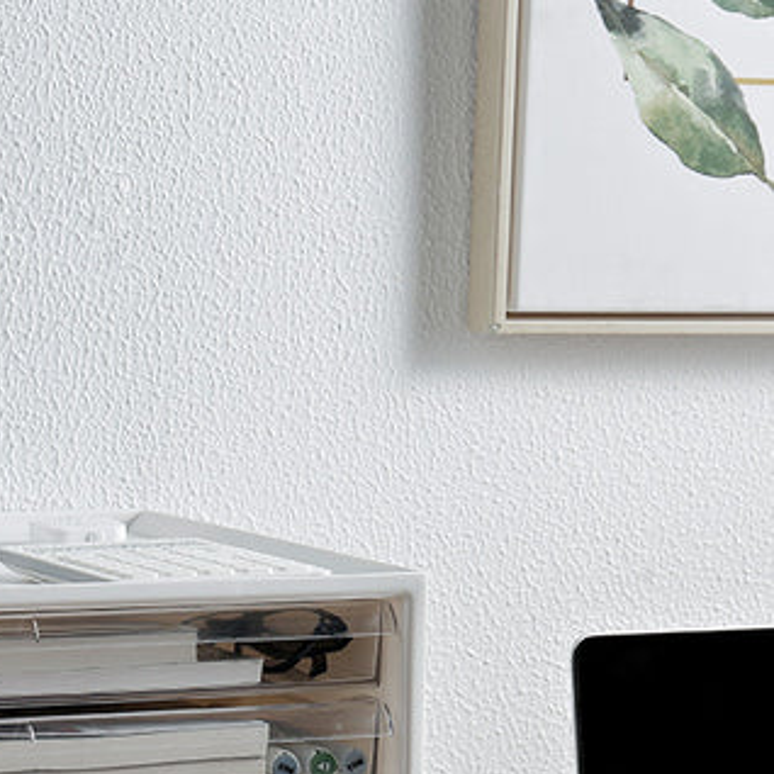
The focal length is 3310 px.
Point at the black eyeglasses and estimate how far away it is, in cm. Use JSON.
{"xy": [285, 638], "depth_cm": 163.6}
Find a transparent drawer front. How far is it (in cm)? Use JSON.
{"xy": [130, 753], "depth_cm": 160.6}
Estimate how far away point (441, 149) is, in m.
1.929
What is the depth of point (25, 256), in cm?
184.8
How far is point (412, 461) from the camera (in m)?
1.953
